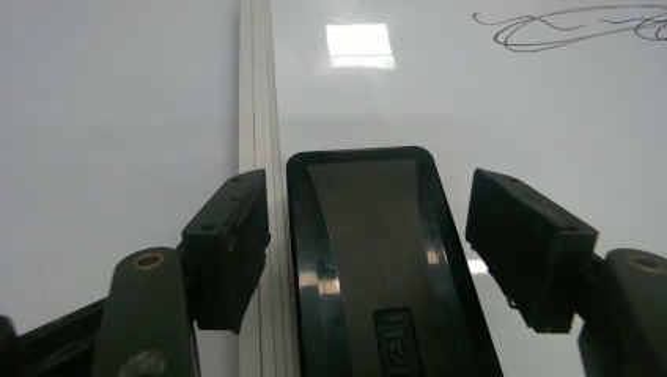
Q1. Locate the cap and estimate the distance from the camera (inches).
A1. can't see any cap

